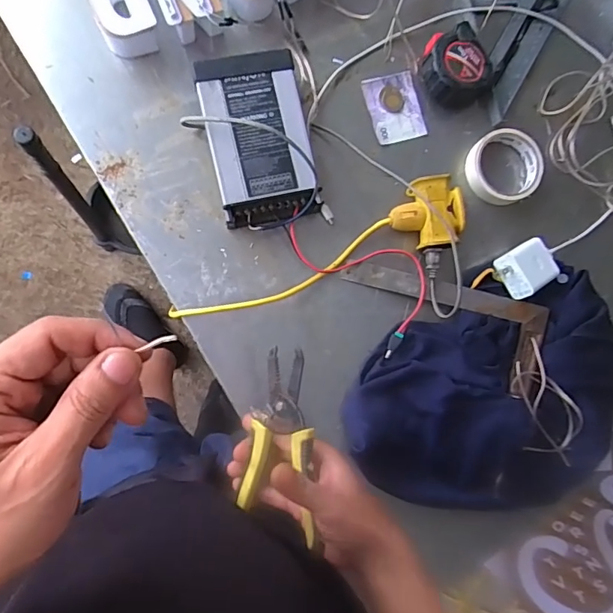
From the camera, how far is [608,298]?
63.6cm

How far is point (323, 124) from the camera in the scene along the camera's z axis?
59.5 centimetres

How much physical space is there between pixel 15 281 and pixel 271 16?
1.030m

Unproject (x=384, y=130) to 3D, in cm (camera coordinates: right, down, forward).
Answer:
(9.7, -22.1, 59.9)

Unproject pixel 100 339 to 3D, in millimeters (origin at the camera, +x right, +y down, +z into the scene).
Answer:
(-94, 15, 218)

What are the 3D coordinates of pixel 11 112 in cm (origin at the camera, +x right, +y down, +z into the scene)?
(-77.1, -50.7, 125.0)

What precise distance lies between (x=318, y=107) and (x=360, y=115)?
0.181 ft

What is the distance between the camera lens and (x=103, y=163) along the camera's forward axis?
1.783 feet

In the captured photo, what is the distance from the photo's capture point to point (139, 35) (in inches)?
20.50

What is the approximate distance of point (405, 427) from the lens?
0.551 metres

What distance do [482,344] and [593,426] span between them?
6.43 inches

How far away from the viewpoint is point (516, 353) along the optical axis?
0.564 meters

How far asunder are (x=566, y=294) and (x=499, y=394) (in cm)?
15.1

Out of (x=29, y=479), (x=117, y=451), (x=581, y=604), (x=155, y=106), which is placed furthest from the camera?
(x=581, y=604)

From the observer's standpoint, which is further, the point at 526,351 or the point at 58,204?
the point at 58,204

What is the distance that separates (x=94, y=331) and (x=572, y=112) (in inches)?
26.09

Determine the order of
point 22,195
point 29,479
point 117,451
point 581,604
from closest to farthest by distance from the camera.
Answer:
1. point 29,479
2. point 117,451
3. point 581,604
4. point 22,195

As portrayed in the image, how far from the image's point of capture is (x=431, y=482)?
1.751 ft

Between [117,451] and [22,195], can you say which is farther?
[22,195]

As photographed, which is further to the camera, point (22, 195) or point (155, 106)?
point (22, 195)

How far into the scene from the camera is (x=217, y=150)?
51.6 cm

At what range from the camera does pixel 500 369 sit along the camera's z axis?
0.562m

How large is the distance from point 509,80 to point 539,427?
44.3cm
